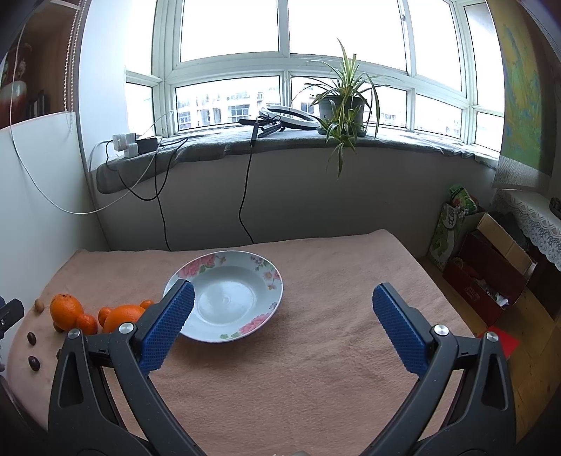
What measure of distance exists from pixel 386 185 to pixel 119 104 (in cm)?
100.8

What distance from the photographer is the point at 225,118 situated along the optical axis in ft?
3.89

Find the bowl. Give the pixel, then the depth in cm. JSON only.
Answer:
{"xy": [224, 298], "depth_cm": 30.9}

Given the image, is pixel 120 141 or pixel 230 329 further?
pixel 120 141

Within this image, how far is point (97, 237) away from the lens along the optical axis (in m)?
0.51

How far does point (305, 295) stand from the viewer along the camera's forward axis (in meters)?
0.32

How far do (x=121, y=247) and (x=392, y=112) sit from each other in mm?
1719

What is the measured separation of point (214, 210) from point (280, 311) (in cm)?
34.4

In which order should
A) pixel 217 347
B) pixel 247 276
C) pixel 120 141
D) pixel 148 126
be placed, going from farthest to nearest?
1. pixel 148 126
2. pixel 120 141
3. pixel 247 276
4. pixel 217 347

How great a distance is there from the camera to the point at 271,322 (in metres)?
0.28

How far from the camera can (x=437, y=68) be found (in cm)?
102.5

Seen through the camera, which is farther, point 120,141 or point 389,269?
point 120,141

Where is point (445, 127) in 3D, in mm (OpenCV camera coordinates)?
(1367, -786, 1287)

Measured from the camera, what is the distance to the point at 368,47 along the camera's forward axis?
1.01m

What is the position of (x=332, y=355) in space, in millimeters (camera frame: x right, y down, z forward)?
(61, 162, 220)

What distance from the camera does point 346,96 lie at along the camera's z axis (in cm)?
43.0

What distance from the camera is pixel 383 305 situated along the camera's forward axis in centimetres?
9.0

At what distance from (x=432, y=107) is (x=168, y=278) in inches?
75.51
